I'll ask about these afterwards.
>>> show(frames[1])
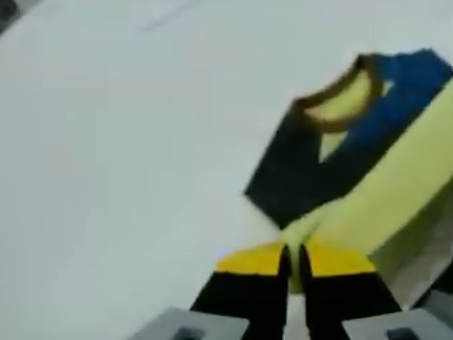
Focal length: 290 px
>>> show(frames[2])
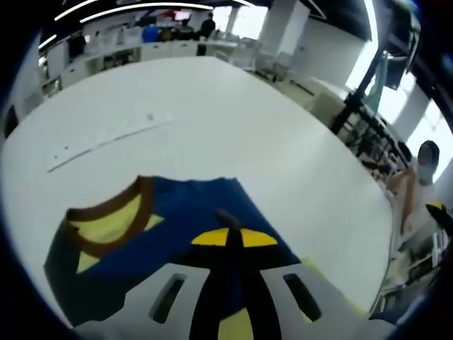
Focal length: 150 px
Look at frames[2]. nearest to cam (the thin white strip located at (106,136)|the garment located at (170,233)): garment
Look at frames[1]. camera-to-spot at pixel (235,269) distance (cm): 9.9
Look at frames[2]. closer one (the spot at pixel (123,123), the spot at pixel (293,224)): spot at pixel (293,224)
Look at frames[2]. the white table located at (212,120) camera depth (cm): 29.0
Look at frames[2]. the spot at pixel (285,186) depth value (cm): 22.4
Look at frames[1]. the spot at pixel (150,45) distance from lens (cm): 44.6
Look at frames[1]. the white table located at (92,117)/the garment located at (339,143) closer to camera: garment
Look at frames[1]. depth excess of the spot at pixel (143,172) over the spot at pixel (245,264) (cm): 24.7
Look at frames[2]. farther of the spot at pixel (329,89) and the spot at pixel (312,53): spot at pixel (312,53)
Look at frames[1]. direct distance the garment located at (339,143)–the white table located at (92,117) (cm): 36.0
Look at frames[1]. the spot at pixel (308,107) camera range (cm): 32.2
